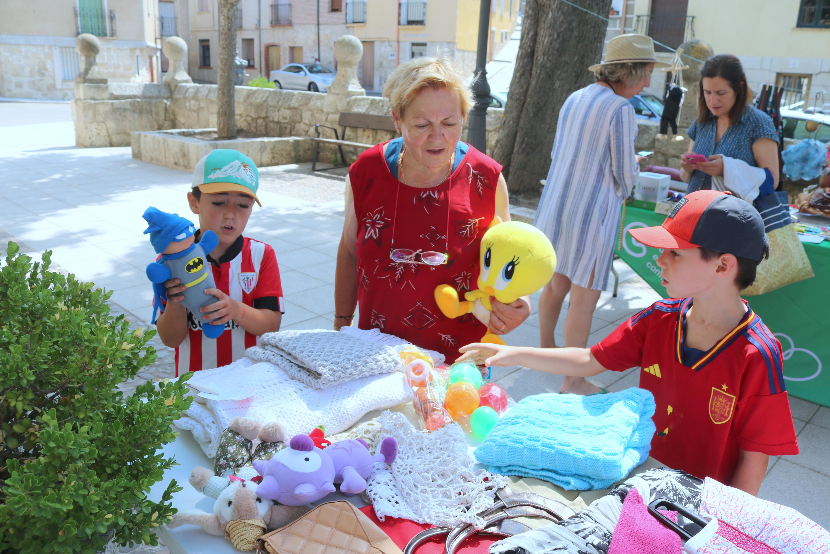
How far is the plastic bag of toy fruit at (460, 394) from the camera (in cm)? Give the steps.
Opposite edges: (405, 377), (508, 406)
Actual size ≈ 30.5 cm
Apparent size = √((508 - 405)² + (406 - 377)²) = 107 px
Focal length ≈ 580 px
Depth = focal length × actual size / apparent size = 580 × 30.5 / 107 = 165.3 cm
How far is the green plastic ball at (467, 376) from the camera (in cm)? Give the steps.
Opposite edges: (449, 375), (481, 375)
Actual size ≈ 10.0 cm
Apparent size = 481 - 449 = 32 px
Depth = focal length × actual size / apparent size = 580 × 10.0 / 32 = 181.2 cm
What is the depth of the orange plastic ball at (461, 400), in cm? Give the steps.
Opposite edges: (457, 381), (457, 420)
Actual size ≈ 11.0 cm
Apparent size = 420 - 381 = 39 px
Depth = focal length × actual size / apparent size = 580 × 11.0 / 39 = 163.6 cm
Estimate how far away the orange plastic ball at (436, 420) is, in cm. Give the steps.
Opposite edges: (425, 427), (447, 413)
Actual size ≈ 7.3 cm
Apparent size = √((447 - 425)² + (427 - 413)²) = 26 px
Depth = focal length × actual size / apparent size = 580 × 7.3 / 26 = 162.8 cm
